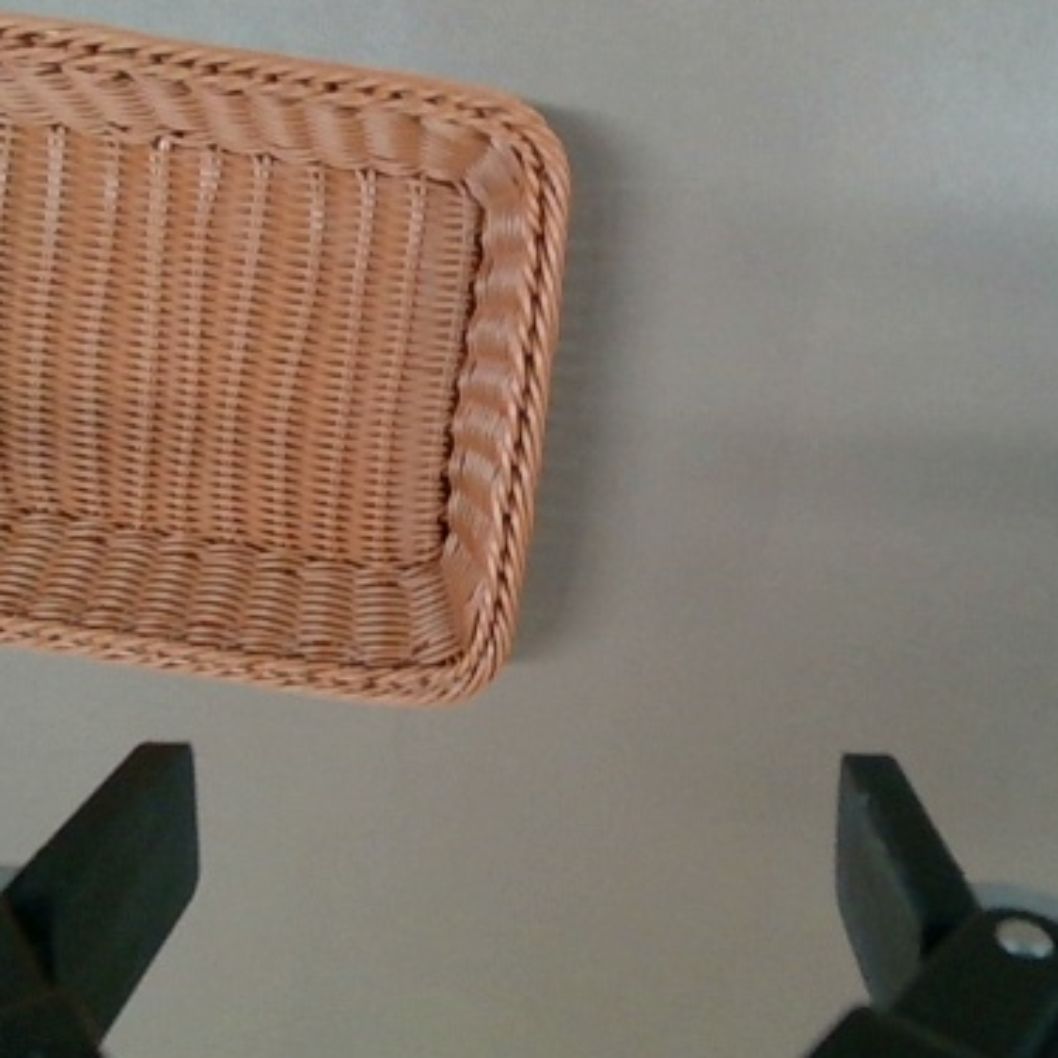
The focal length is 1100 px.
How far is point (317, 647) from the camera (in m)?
0.457
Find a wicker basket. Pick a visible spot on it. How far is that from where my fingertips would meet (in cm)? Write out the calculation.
Where the fingertips would meet: pixel (518, 812), depth ≈ 16.4 cm
Wicker basket: pixel (156, 387), depth ≈ 47.6 cm
Forward = object depth - fingertip depth = 47.6 - 16.4 = 31.2 cm
Right of the fingertips ≈ -17.8 cm
Down from the fingertips ≈ -6.7 cm
Straight-line distance = √(forward² + right² + down²) = √(31.2² + (-17.8)² + (-6.7)²) = 36.5 cm
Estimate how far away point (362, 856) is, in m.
0.529
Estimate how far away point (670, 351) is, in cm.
47.6
